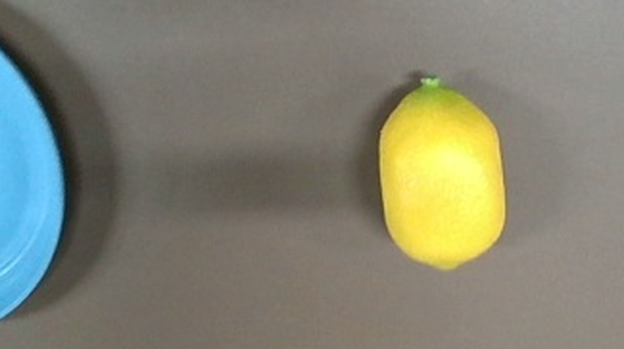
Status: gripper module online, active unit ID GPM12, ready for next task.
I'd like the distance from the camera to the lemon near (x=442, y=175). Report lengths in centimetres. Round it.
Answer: 33 centimeters or so.
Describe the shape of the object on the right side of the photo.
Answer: It is a rounded oblong with a small nub at each end.
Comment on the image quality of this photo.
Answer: Slightly soft and grainy, with soft shadows.
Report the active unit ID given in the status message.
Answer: The active unit ID is GPM12.
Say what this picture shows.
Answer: A yellow lemon with a green stem tip lies on a plain grey-brown surface, with part of a round blue dish at the left edge.
